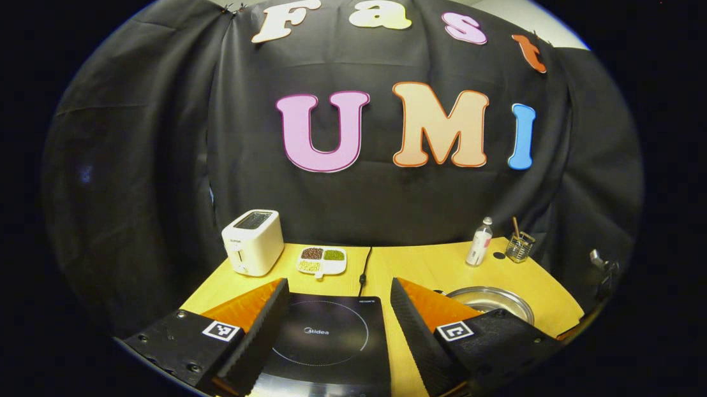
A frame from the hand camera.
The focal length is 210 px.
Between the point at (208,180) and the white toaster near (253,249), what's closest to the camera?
white toaster near (253,249)
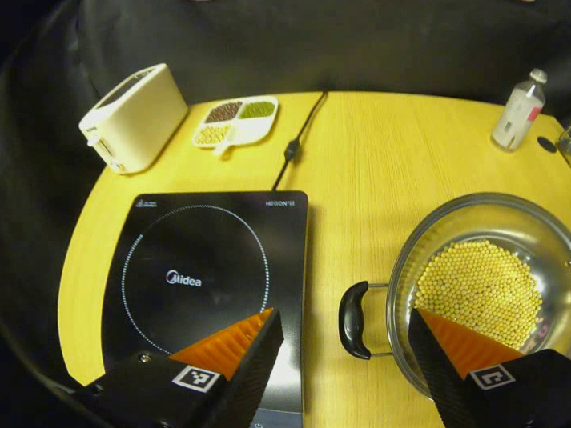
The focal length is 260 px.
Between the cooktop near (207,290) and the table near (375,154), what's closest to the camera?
cooktop
